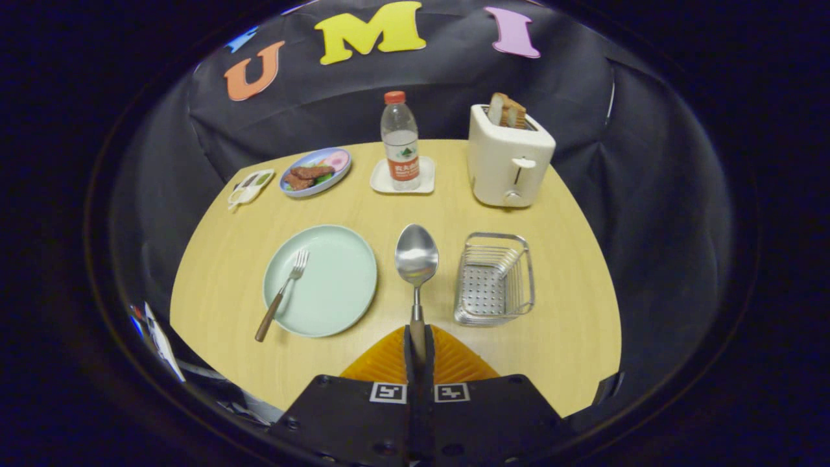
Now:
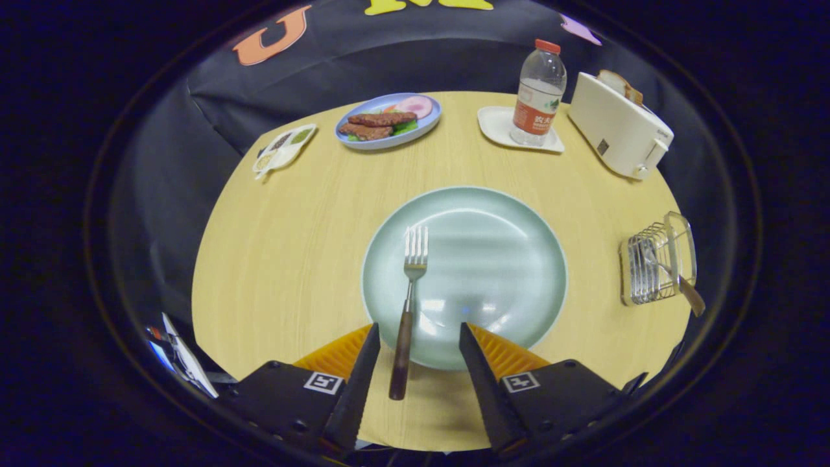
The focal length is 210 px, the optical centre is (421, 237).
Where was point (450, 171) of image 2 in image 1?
[336, 214]
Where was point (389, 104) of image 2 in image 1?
[321, 158]
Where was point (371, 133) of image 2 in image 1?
[298, 184]
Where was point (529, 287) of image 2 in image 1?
[356, 293]
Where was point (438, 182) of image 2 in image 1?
[326, 222]
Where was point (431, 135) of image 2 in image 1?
[338, 186]
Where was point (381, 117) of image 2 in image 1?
[308, 171]
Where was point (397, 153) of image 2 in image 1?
[313, 200]
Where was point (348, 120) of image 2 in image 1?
[290, 171]
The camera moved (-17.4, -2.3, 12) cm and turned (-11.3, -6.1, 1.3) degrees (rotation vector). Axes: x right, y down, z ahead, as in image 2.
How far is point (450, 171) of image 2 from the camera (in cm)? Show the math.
In image 1: (336, 214)
Lens distortion: too large to triangulate
Depth by eye ≈ 28.1 cm
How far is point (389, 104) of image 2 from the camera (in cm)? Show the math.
In image 1: (321, 158)
Lens distortion: too large to triangulate
Depth by eye ≈ 37.7 cm
